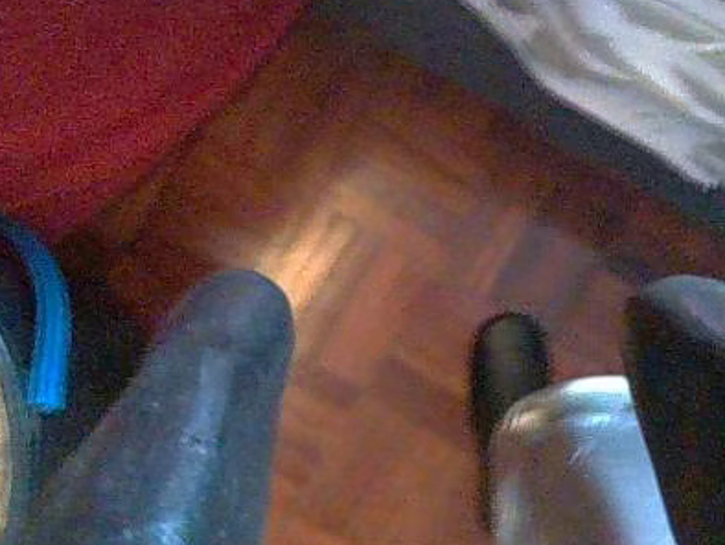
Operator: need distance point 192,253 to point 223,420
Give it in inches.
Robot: 24.4
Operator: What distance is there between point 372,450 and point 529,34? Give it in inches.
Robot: 15.1
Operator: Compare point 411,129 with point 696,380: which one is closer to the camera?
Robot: point 696,380
